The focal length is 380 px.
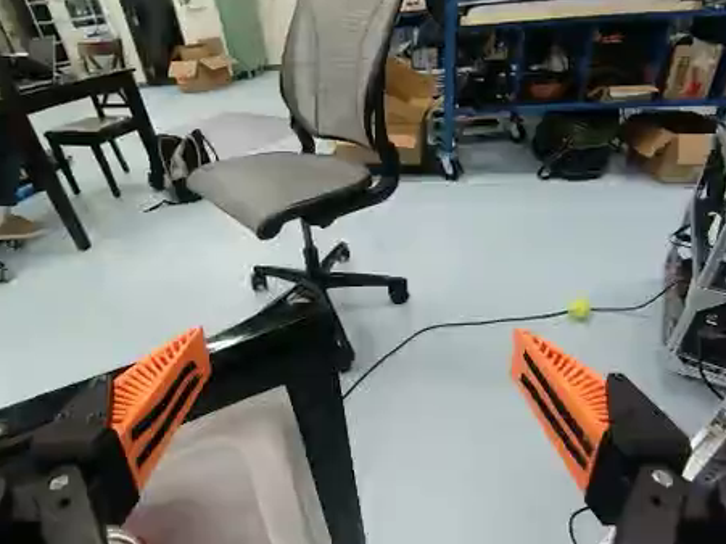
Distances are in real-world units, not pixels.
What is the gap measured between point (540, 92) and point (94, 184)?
3102 millimetres

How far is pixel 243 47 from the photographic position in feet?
20.978

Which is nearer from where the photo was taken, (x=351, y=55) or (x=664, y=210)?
(x=351, y=55)

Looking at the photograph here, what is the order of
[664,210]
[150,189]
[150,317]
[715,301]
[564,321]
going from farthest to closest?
[150,189]
[664,210]
[150,317]
[564,321]
[715,301]

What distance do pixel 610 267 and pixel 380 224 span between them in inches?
39.67

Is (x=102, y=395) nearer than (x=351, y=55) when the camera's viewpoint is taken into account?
Yes

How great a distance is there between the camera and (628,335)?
4.034ft

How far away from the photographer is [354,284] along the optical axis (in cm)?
139.6

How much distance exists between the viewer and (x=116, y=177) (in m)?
2.891

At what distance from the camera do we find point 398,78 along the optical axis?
2.251 m

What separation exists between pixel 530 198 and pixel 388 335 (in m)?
1.251

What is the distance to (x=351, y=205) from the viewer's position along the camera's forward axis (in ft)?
3.425

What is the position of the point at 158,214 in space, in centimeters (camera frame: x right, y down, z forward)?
(-122.5, -34.4, 227.9)

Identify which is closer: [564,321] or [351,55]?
[351,55]

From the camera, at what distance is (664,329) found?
1.195 metres

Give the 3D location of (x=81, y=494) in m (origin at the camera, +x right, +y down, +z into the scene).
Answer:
(-0.073, 0.058, 0.101)

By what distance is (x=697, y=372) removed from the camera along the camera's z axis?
1.027 metres

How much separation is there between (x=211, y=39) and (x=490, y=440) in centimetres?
701.8

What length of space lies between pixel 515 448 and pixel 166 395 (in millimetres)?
1017

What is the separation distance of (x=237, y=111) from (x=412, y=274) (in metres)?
3.895

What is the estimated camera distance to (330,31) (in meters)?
1.097

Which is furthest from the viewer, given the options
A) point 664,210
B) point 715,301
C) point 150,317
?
point 664,210

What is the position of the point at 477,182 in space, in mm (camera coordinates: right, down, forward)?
(674, -529, 2254)
